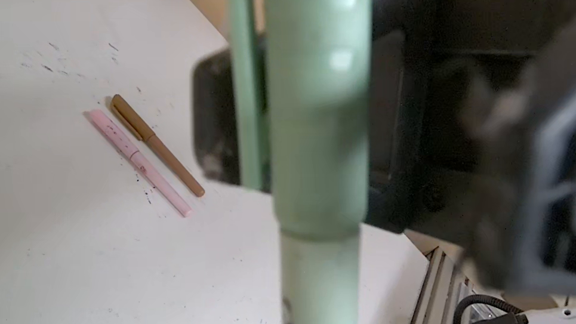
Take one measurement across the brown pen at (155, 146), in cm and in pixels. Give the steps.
Real size ≈ 13.7 cm
Opposite edges: (111, 99), (202, 196)
Apparent size = √((202 - 111)² + (196 - 99)²) = 133 px
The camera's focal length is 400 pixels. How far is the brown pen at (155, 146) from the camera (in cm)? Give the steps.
Distance = focal length × real size / apparent size = 400 × 13.7 / 133 = 41.2 cm
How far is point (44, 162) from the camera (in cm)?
35.0
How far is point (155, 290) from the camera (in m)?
0.35
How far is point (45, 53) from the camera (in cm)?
42.1
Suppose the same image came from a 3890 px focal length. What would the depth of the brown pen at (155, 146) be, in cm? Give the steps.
Distance = focal length × real size / apparent size = 3890 × 13.7 / 133 = 400.7 cm
